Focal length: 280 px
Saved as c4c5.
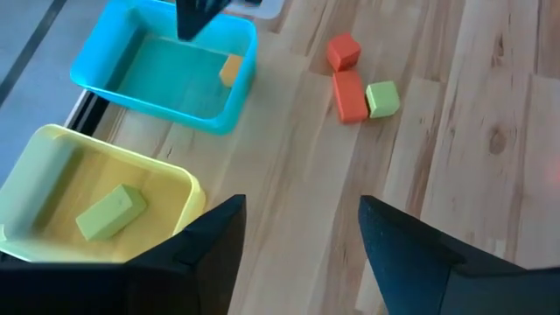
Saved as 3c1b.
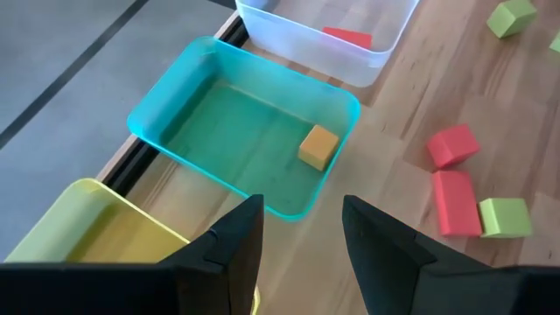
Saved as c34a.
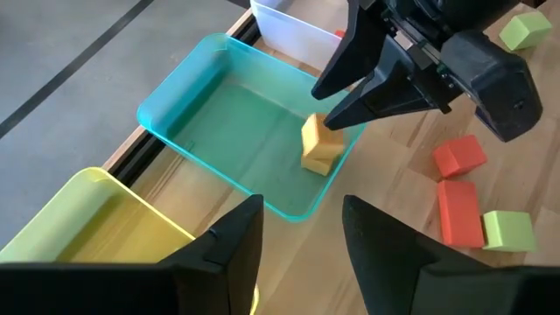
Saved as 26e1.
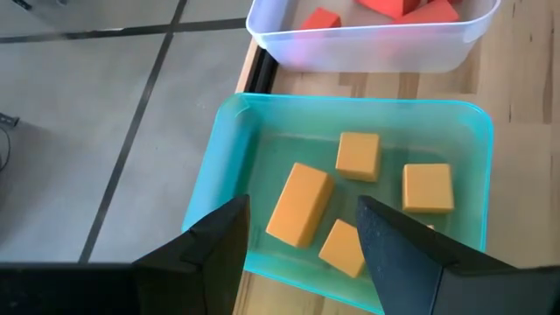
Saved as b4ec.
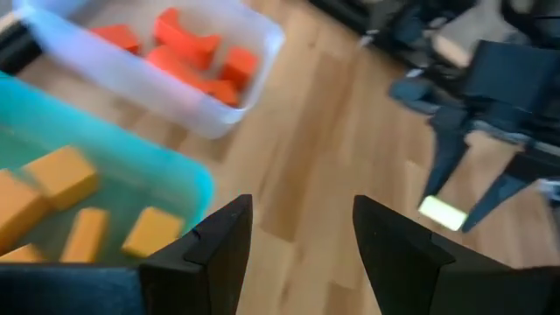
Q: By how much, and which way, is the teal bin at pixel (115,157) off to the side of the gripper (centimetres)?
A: The TCP must translate sideways to align with the teal bin at pixel (115,157), by 14.1cm left.
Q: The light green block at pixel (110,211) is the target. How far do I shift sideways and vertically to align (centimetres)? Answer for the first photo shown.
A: For the TCP to aim directly at the light green block at pixel (110,211), the required in-plane correction is 19.2cm left and 9.7cm down.
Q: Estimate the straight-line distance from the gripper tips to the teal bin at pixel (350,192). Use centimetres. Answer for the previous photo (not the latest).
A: The straight-line distance between the gripper tips and the teal bin at pixel (350,192) is 13.3cm.
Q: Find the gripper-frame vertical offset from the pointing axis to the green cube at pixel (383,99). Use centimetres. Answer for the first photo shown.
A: Looking through the wrist camera, the vertical separation between the gripper's forward line and the green cube at pixel (383,99) is 1.2cm up.
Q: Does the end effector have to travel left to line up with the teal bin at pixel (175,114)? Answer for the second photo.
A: yes
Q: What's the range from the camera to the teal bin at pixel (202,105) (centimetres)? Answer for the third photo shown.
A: The distance between the lens and the teal bin at pixel (202,105) is 33.0cm.
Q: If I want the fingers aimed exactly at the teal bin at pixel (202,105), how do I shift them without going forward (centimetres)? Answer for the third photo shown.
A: The alignment correction needed for the teal bin at pixel (202,105) in the end effector's frame is 10.3cm left and 0.3cm up.
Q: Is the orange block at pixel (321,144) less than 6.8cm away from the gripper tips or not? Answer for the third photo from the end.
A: no
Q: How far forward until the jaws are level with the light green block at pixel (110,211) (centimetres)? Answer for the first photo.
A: Only counting the approach direction, the light green block at pixel (110,211) is forward of the fingertip plane by 16.4cm.
